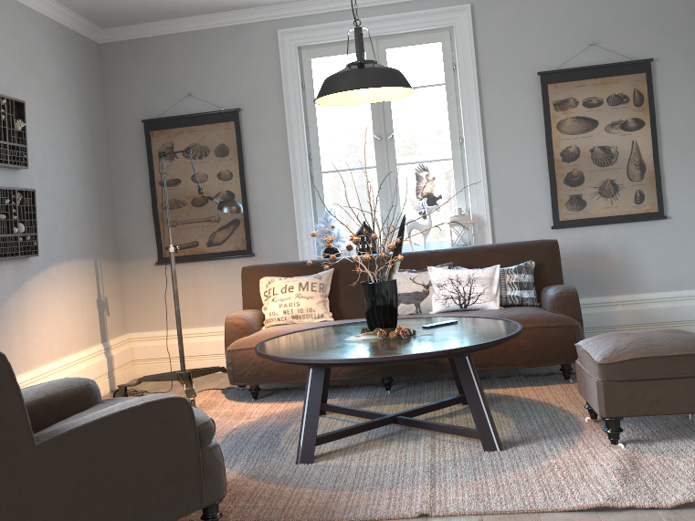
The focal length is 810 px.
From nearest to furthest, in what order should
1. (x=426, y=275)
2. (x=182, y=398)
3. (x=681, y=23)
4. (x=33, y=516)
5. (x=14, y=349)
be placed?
1. (x=33, y=516)
2. (x=182, y=398)
3. (x=14, y=349)
4. (x=426, y=275)
5. (x=681, y=23)

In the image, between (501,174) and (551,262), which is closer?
(551,262)

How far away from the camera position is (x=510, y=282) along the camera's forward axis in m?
5.20

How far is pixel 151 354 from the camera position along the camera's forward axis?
6277 millimetres

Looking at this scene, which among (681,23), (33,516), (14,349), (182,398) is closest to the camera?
(33,516)

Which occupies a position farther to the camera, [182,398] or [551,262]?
[551,262]

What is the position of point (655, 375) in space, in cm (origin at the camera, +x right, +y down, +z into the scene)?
(125, 47, 339)

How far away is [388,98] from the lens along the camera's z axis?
4.16m

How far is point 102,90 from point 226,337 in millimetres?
2459

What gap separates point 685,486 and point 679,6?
4029 mm

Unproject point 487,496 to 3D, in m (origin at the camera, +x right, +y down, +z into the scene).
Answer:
(0.51, 0.86, 3.01)

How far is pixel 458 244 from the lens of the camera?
231 inches

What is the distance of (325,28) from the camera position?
19.8 feet

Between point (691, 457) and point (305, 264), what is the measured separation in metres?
2.93

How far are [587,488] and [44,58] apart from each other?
14.0 feet

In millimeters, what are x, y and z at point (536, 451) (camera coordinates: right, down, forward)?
(800, 809, 3515)

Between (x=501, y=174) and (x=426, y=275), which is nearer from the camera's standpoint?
(x=426, y=275)

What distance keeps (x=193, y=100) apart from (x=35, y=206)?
5.79 feet

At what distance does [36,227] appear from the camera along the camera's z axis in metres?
4.85

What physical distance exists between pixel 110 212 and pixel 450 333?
335 centimetres

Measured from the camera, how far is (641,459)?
3.30 m

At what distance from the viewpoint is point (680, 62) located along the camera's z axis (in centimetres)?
581

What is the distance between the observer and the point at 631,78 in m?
5.81
